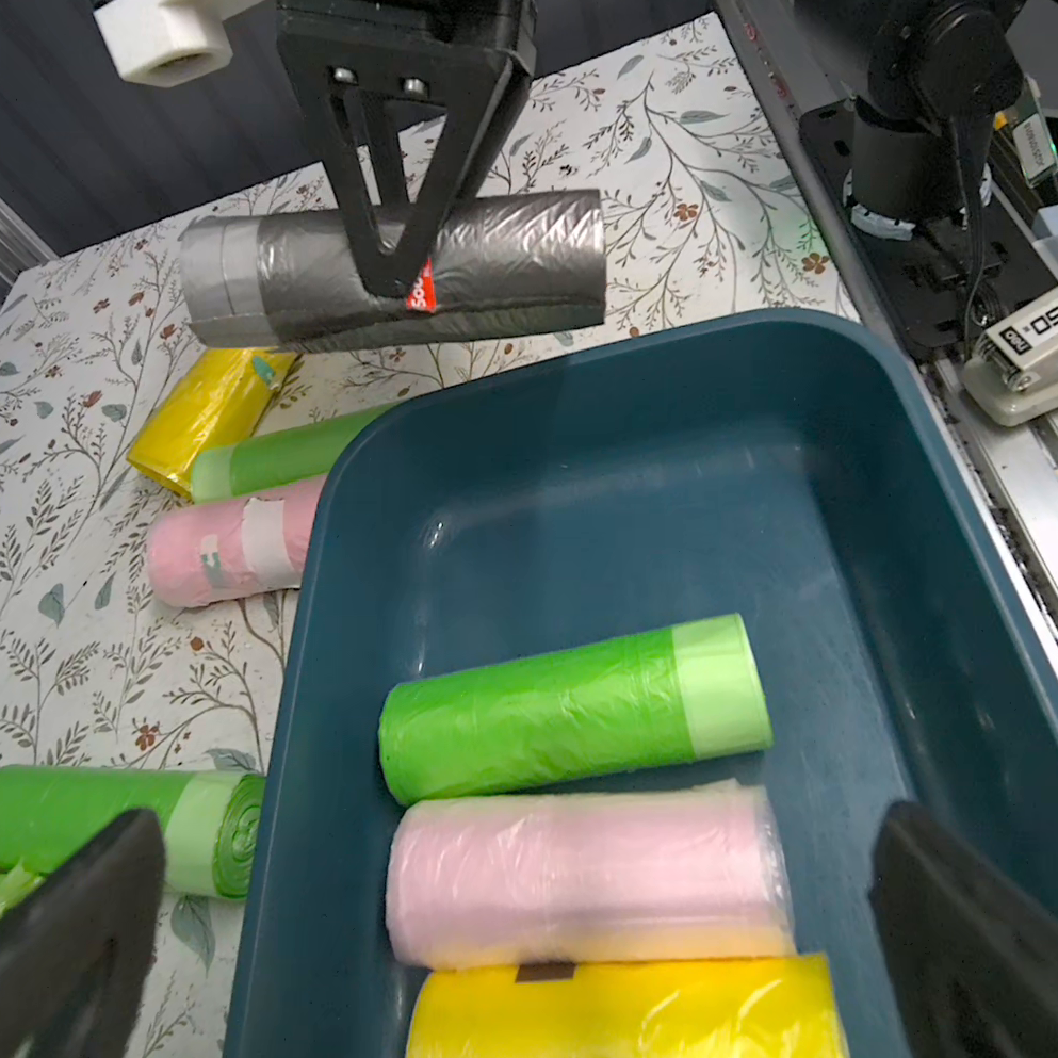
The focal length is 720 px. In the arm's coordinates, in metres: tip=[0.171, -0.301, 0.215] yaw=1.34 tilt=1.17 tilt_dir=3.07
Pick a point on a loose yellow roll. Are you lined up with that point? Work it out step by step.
Loose yellow roll: pixel (210, 411)
Going straight down, the gripper lands at: (694, 951)
Offset right in the picture: about -0.250 m
Offset up in the picture: about 0.262 m
Picture right, in the arm's axes = (cos(yaw), sin(yaw)) = (cos(1.34), sin(1.34)) = (0.229, 0.973)
Picture up, in the arm's axes = (-sin(yaw), cos(yaw)) = (-0.973, 0.229)
Move = offset right * picture right + offset up * picture up = -0.250 * (0.229, 0.973) + 0.262 * (-0.973, 0.229) = (-0.312, -0.183) m
Target = tip + move = (0.171, -0.301) + (-0.312, -0.183) = (-0.141, -0.484) m
Distance to move = sqrt((-0.312)^2 + (-0.183)^2) = 0.362 m
Lined up (within 0.02 m)? 0.362 >= 0.02, so no
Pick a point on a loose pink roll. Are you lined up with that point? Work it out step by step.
Loose pink roll: pixel (221, 551)
Going straight down, the gripper lands at: (694, 951)
Offset right in the picture: about -0.211 m
Offset up in the picture: about 0.163 m
Picture right, in the arm's axes = (cos(yaw), sin(yaw)) = (cos(1.34), sin(1.34)) = (0.229, 0.973)
Picture up, in the arm's axes = (-sin(yaw), cos(yaw)) = (-0.973, 0.229)
Move = offset right * picture right + offset up * picture up = -0.211 * (0.229, 0.973) + 0.163 * (-0.973, 0.229) = (-0.207, -0.168) m
Target = tip + move = (0.171, -0.301) + (-0.207, -0.168) = (-0.036, -0.469) m
Distance to move = sqrt((-0.207)^2 + (-0.168)^2) = 0.267 m
Lined up (within 0.02 m)? 0.267 >= 0.02, so no
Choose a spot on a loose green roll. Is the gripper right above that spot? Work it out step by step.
Loose green roll: pixel (288, 456)
Going straight down, the gripper lands at: (694, 951)
Offset right in the picture: about -0.188 m
Offset up in the picture: about 0.218 m
Picture right, in the arm's axes = (cos(yaw), sin(yaw)) = (cos(1.34), sin(1.34)) = (0.229, 0.973)
Picture up, in the arm's axes = (-sin(yaw), cos(yaw)) = (-0.973, 0.229)
Move = offset right * picture right + offset up * picture up = -0.188 * (0.229, 0.973) + 0.218 * (-0.973, 0.229) = (-0.255, -0.133) m
Target = tip + move = (0.171, -0.301) + (-0.255, -0.133) = (-0.084, -0.434) m
Distance to move = sqrt((-0.255)^2 + (-0.133)^2) = 0.288 m
Lined up (within 0.02 m)? 0.288 >= 0.02, so no
